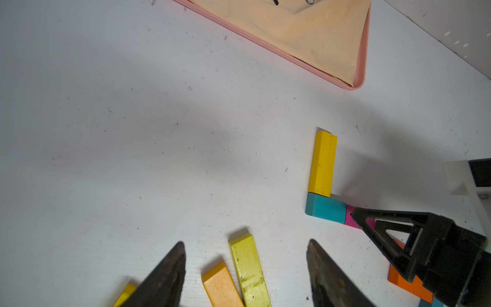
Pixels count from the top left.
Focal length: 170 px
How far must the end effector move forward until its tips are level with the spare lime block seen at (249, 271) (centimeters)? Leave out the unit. 6
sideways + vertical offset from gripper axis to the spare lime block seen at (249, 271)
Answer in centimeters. right 1 / down 12
